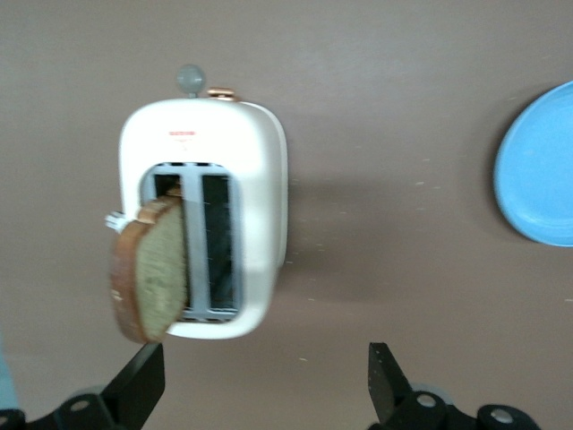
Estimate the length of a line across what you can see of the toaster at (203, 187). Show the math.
Physical size ≈ 26.2 cm
Opposite edges: (179, 335), (220, 87)
Size in pixels = √((220 − 179)² + (335 − 87)²) = 251 px
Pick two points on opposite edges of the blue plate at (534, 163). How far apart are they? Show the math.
Physical size ≈ 16.5 cm
Opposite edges: (533, 102), (533, 239)
Size in pixels = 239 − 102 = 137 px
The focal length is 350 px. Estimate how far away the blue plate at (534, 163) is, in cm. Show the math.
Depth = focal length × physical size ÷ size in pixels = 350 × 16.5 ÷ 137 = 42.2 cm
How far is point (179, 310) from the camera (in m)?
0.31
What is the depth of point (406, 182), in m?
0.44
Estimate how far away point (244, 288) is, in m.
0.31
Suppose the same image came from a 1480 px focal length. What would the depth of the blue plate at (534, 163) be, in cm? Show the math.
Depth = focal length × physical size ÷ size in pixels = 1480 × 16.5 ÷ 137 = 178.2 cm
